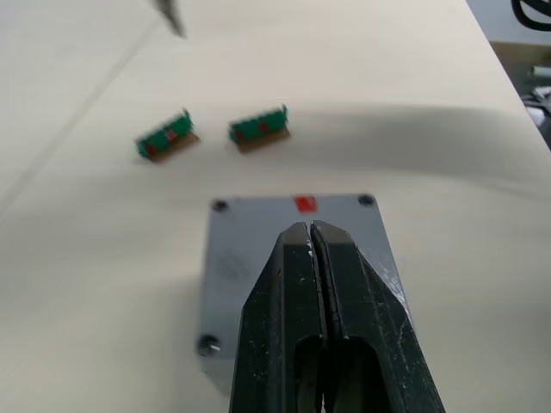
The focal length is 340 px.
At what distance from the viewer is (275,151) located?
244 millimetres

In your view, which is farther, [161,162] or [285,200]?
[161,162]

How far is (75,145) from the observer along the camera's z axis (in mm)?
249

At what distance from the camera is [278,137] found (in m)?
0.251

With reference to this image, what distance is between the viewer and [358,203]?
5.91 inches

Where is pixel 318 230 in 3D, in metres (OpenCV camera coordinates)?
(0.010, 0.006, 0.077)

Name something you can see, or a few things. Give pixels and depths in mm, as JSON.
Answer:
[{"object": "lid", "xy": [250, 249], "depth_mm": 131}]

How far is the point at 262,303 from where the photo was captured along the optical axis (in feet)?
0.203

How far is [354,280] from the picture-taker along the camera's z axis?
63 millimetres

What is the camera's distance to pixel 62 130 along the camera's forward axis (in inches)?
10.23

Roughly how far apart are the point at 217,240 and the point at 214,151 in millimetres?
124

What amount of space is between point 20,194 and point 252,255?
0.185m

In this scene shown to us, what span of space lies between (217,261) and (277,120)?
5.76 inches

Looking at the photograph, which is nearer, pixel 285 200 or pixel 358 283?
pixel 358 283

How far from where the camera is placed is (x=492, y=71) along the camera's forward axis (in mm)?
306

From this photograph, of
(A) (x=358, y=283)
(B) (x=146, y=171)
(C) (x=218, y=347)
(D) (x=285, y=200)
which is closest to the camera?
(A) (x=358, y=283)

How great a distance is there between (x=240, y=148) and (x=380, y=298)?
19.9cm

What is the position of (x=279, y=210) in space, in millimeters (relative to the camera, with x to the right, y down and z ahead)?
(2, 2, 145)
